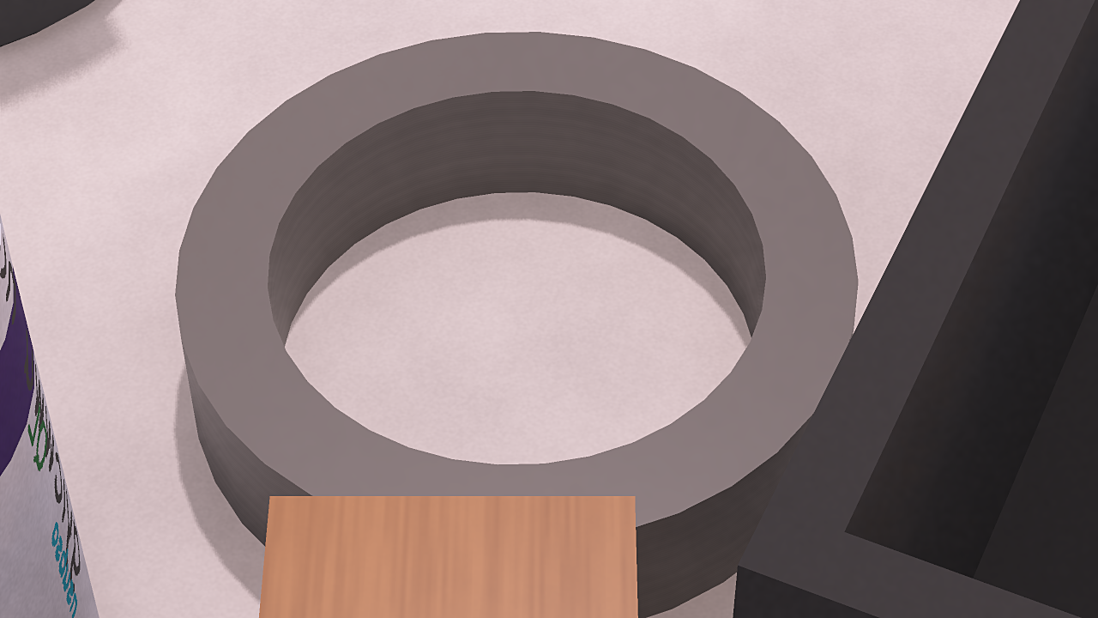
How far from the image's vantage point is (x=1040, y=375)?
14.65 inches

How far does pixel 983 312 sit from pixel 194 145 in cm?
19.2

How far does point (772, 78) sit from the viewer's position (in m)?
0.449

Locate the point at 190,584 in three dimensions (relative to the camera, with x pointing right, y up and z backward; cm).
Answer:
(-5.3, -4.1, -37.9)

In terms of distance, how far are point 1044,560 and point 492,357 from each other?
3.65 inches

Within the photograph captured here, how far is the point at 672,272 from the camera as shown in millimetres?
419

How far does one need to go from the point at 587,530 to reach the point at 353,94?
12.0 cm

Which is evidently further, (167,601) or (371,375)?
(371,375)

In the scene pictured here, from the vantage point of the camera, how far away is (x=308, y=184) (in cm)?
40.1

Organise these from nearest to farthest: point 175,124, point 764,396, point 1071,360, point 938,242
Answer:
point 938,242 < point 764,396 < point 1071,360 < point 175,124

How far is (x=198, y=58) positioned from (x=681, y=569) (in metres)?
0.143

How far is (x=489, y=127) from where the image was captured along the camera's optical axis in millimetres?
419

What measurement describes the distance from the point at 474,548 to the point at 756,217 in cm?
10.0

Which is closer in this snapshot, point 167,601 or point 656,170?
point 167,601

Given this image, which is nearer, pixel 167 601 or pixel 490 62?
pixel 167 601

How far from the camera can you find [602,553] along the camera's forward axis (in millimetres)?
314

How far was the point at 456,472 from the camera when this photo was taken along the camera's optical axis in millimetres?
363

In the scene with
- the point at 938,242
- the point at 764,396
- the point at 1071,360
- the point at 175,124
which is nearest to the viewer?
the point at 938,242

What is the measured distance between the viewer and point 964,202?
26.5cm

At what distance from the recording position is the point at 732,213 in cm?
40.4

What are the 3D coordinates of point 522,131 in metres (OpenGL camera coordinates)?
(-0.004, 0.029, -0.420)

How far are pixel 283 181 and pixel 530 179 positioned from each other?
0.158 ft

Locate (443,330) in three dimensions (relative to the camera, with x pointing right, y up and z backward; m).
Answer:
(-0.017, -0.003, -0.411)
